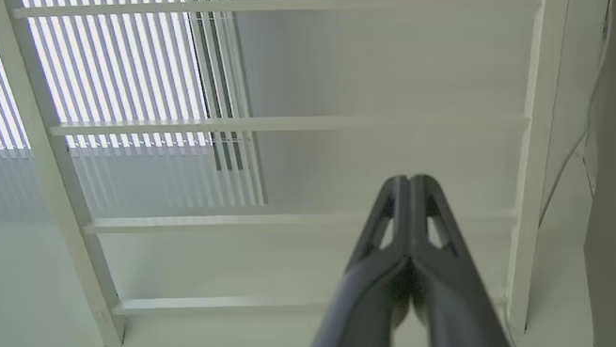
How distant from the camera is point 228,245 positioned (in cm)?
113.7

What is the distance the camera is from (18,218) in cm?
133.6

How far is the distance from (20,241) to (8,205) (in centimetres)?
11.1

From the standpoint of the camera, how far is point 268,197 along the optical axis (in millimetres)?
1159

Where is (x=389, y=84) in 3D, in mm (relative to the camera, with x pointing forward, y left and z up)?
(1002, -182, 197)

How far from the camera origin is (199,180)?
1151mm

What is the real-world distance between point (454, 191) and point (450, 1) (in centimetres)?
43.2

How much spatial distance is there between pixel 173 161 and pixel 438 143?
24.08 inches

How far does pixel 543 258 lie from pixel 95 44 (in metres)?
1.051

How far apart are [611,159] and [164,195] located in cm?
99.3

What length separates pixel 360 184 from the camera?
110.2 centimetres

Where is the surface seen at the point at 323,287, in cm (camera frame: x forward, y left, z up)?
(105.0, -4.0, -25.3)

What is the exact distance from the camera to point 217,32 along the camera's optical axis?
0.969 m

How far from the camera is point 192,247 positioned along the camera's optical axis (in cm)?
115.4

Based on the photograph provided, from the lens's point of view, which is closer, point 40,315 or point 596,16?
point 596,16

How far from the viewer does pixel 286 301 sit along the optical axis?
1040 mm

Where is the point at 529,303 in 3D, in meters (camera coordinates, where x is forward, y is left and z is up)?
(0.936, -0.472, -0.282)

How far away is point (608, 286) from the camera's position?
2.667ft

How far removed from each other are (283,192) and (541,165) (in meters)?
0.609

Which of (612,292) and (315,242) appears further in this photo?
(315,242)

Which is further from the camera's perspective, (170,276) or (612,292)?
(170,276)
